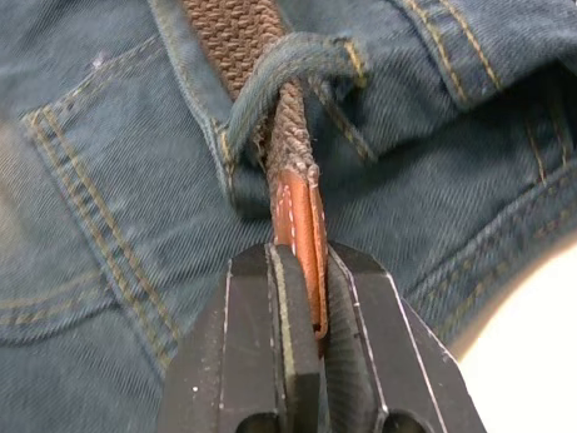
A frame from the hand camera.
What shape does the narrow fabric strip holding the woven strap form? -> A curved loop
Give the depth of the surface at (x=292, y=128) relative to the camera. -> Approx. 119 millimeters
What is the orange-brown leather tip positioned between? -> The two dark gripper fingers
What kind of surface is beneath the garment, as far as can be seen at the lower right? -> It is a plain, pale, nearly white surface.
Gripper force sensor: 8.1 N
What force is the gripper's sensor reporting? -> 8.1 N
